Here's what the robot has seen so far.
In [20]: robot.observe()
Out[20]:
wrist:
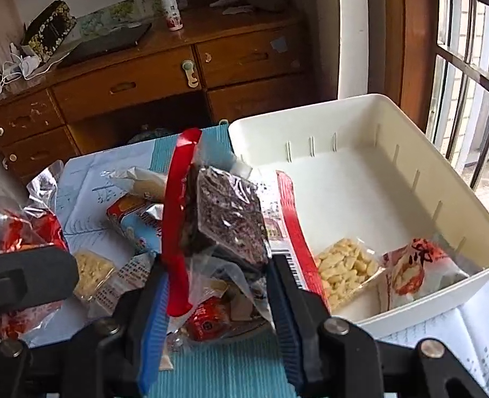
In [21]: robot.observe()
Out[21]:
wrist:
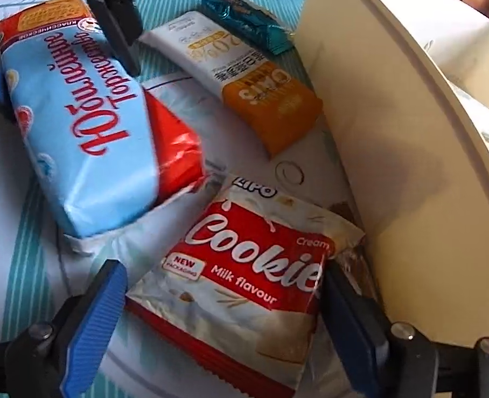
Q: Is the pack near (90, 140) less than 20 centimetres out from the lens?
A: yes
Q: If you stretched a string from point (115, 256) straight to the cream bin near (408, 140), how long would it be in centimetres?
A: approximately 13.5 centimetres
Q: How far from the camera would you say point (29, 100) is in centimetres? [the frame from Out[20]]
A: approximately 91.5 centimetres
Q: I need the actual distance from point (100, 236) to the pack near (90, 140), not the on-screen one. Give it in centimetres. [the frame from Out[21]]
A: approximately 3.6 centimetres
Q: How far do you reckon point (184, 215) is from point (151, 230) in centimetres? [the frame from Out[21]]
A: approximately 1.7 centimetres
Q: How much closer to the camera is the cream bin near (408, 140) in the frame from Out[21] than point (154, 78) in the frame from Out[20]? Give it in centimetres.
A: 81.5 centimetres
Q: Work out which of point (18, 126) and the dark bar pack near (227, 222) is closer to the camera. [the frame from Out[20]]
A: the dark bar pack near (227, 222)
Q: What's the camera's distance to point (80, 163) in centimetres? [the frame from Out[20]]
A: approximately 61.3 centimetres
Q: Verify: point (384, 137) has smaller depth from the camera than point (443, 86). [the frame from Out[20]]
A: yes
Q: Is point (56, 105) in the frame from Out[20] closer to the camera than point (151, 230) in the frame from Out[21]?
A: no
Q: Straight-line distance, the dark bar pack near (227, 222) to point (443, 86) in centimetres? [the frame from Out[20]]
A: approximately 88.8 centimetres
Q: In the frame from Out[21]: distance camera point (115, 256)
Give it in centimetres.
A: approximately 13.2 centimetres
